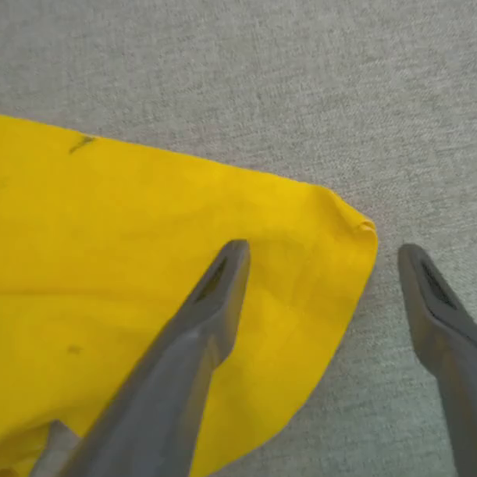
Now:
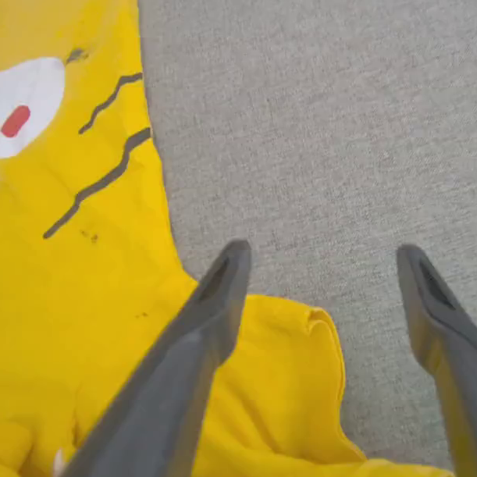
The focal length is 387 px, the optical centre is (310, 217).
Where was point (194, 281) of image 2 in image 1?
hidden
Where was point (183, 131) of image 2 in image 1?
[125, 130]
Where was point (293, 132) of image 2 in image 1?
[296, 154]
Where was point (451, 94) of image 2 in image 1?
out of view
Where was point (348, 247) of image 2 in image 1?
[371, 342]
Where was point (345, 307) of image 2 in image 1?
[363, 428]
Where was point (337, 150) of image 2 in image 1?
[360, 192]
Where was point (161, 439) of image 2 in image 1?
on the gripper
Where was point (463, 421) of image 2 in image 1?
on the gripper
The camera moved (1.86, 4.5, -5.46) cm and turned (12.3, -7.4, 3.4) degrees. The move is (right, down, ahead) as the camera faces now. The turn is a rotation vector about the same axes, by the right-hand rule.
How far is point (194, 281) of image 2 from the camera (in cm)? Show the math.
Match in image 1: hidden, so can't triangulate
Estimated depth ≈ 15.8 cm
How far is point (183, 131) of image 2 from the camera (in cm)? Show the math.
Match in image 1: (125, 130)
Lens distortion: small
With the camera's turn undone = (125, 130) rotated by (-12.3, 7.4, -3.4) degrees = (184, 226)
Disparity in y = 226 - 131 = 95 px
Pixels from centre = 226 - 217 = 9 px
Depth = (focal length × move down - pixels from centre × move ahead) / disparity = (387 × 4.5 - 9 × (-5.46)) / 95 = (1741.5 - (-49.14)) / 95 = 1790.64 / 95 = 18.8 cm
